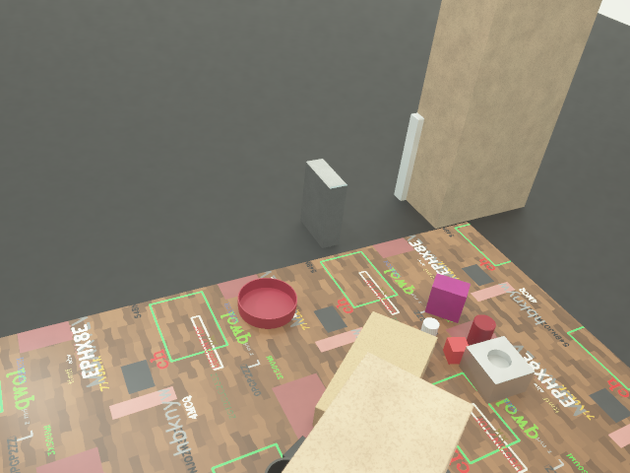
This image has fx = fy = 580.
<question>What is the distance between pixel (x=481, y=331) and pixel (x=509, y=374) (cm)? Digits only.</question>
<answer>8.1</answer>
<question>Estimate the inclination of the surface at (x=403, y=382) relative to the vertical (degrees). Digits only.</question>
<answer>90</answer>
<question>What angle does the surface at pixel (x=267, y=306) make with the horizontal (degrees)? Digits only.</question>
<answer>0</answer>
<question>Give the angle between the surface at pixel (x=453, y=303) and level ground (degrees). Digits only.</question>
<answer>90</answer>
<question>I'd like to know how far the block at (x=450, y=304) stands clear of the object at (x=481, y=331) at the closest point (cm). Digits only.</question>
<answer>2.9</answer>
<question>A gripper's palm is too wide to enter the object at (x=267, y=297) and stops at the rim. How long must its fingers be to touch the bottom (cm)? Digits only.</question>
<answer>1.9</answer>
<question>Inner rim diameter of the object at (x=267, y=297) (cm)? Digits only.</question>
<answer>8.7</answer>
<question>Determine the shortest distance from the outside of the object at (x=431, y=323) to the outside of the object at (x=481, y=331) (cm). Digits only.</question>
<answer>4.5</answer>
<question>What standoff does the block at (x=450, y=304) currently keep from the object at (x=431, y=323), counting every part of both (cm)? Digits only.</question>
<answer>3.1</answer>
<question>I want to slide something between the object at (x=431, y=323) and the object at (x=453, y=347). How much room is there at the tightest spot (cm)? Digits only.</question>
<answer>2.3</answer>
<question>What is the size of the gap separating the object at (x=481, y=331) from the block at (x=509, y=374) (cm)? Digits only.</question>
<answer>1.3</answer>
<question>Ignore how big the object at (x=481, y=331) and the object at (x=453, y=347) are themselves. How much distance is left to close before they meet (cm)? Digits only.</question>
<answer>1.5</answer>
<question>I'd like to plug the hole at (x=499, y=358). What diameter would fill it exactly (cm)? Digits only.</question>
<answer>3.3</answer>
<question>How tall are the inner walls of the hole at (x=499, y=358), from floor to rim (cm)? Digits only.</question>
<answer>1.0</answer>
